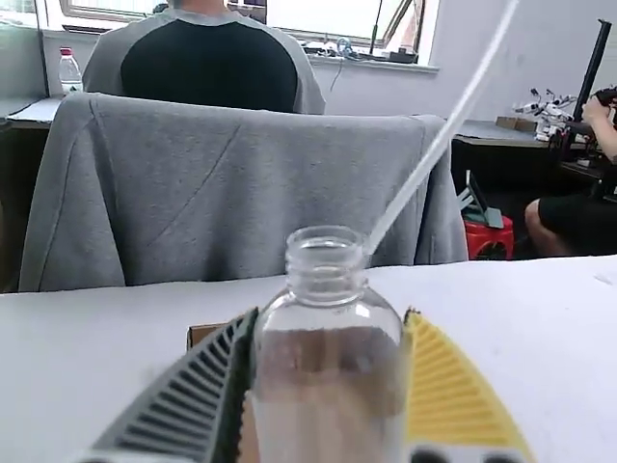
Operator: Need the farther of the spot at pixel 429,260 and the spot at pixel 24,413 from the camera.
Robot: The spot at pixel 429,260.
Operator: How far off is the spot at pixel 494,177 from whoever took this picture?
Robot: 165cm.
Operator: How much distance separates the camera from the spot at pixel 517,74?
Robot: 253cm.
